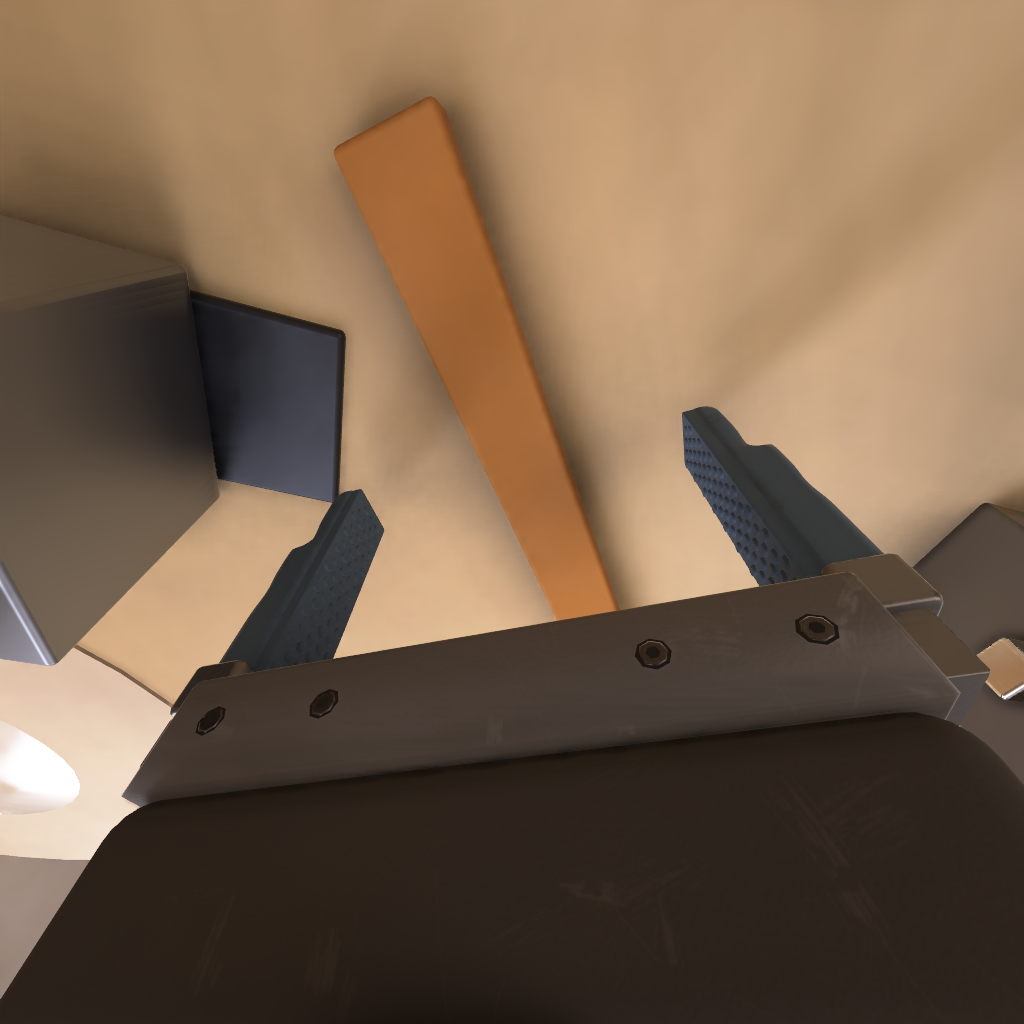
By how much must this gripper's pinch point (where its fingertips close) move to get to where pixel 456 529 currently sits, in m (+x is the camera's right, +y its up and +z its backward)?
(-0.027, -0.020, -0.038)

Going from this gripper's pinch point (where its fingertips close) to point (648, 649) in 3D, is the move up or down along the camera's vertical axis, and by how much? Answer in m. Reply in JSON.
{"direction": "down", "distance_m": 0.031}

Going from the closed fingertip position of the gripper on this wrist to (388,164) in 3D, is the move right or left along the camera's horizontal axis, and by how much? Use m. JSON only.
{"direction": "left", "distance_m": 0.032}

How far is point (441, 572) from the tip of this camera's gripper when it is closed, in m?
0.076

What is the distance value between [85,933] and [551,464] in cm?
13.7

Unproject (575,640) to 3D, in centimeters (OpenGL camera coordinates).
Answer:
(0.9, -1.9, -6.5)

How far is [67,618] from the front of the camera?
11.4 centimetres

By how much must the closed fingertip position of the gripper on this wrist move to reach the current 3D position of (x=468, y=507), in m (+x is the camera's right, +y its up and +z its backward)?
(-0.021, -0.011, -0.031)

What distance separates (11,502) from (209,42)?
4.56 inches

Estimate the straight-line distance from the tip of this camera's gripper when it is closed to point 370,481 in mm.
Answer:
64

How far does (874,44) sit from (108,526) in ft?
0.752

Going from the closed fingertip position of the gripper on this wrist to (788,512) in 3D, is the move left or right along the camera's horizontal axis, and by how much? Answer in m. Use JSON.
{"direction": "right", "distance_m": 0.055}

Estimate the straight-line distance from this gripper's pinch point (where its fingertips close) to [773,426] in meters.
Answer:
0.096

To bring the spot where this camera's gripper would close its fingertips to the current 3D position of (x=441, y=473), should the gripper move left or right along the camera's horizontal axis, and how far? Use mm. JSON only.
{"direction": "left", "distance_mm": 31}

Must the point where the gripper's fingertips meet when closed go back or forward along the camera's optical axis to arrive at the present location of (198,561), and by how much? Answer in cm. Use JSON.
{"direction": "forward", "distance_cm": 5.0}

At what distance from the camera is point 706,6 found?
0.333ft

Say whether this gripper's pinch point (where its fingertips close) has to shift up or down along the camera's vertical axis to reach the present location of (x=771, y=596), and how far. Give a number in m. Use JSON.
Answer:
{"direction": "down", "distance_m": 0.025}

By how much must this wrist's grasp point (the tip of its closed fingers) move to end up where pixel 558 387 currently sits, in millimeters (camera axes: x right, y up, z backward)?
(14, 31, 0)

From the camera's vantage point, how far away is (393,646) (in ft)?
0.785

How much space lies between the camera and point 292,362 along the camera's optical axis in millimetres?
147
